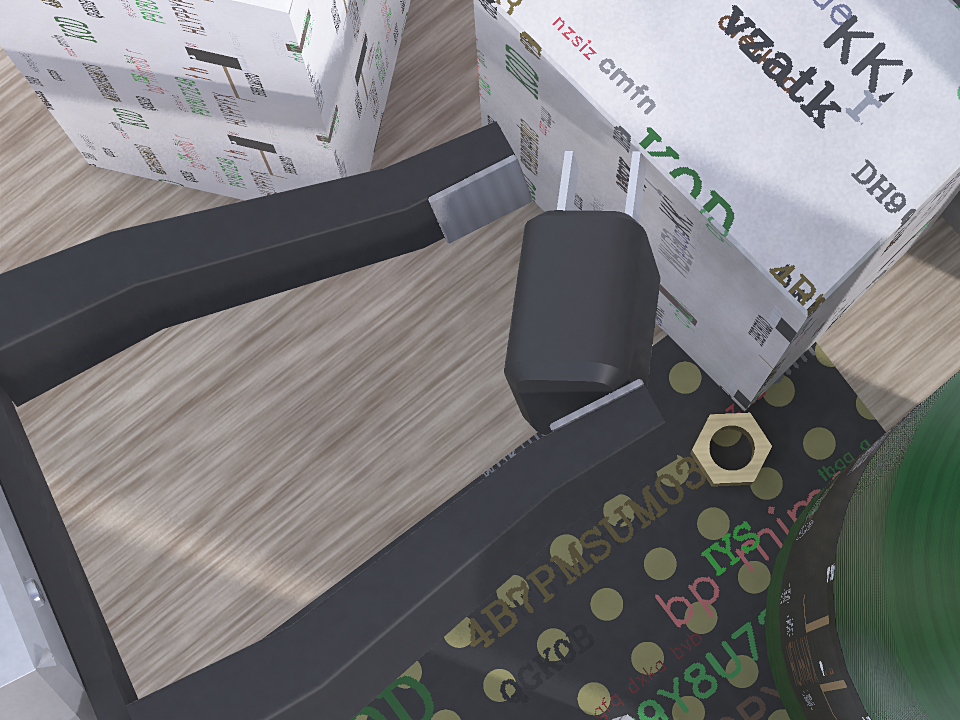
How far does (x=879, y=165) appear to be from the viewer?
0.552 meters

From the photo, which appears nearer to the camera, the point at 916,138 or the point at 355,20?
the point at 916,138

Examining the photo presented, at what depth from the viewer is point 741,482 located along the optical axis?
0.695m

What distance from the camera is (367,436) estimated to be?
2.315ft

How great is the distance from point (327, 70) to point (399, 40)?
0.442 ft

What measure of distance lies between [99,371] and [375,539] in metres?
0.076

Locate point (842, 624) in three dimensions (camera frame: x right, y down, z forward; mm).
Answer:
(64, 47, 533)

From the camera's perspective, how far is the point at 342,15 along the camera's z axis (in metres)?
0.584

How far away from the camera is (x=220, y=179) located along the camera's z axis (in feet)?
2.266

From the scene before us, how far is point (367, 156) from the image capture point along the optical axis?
699 mm

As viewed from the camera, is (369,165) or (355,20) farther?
(369,165)

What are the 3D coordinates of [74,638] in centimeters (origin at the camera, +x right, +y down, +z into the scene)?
(-7.1, 4.9, 52.6)

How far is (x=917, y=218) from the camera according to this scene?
591mm

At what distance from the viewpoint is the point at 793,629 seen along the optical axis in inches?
24.66

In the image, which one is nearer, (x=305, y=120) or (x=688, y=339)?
(x=305, y=120)

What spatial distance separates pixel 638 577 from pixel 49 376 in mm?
184

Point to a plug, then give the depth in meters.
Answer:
[581,304], 0.528 meters

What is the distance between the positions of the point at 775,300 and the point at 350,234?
0.080m
